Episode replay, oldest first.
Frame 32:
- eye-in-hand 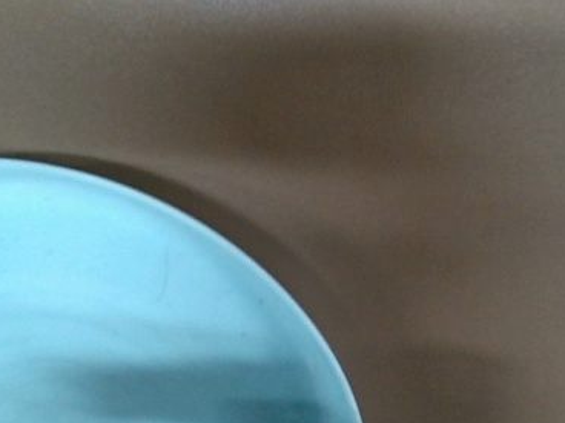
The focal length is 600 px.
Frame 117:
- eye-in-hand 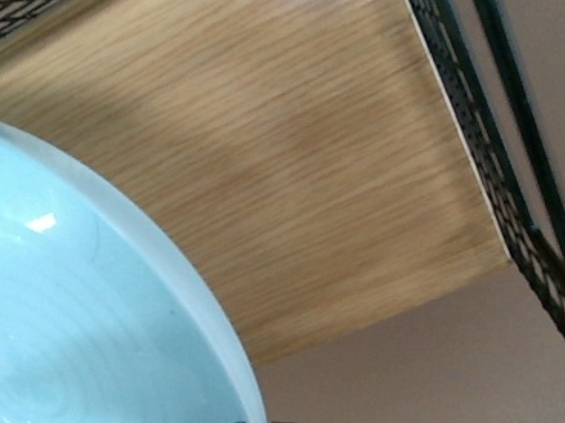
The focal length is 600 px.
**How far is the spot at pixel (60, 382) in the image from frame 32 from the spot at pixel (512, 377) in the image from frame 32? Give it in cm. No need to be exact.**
Approx. 13cm

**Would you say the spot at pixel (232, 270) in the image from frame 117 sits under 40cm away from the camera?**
Yep

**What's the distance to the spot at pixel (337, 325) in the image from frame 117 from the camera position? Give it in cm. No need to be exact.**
Approx. 24cm

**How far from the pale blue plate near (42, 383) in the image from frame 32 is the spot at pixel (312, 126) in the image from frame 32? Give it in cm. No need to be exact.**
Approx. 11cm

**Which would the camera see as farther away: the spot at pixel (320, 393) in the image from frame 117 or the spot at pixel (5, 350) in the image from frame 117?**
The spot at pixel (320, 393) in the image from frame 117

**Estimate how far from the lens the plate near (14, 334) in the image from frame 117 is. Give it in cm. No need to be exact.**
Approx. 18cm

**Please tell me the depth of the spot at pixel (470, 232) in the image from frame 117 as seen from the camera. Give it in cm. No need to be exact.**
Approx. 22cm

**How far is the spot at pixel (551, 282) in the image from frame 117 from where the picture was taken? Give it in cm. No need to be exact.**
Approx. 16cm

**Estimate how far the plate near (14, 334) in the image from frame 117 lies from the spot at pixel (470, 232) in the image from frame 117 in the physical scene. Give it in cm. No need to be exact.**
Approx. 16cm

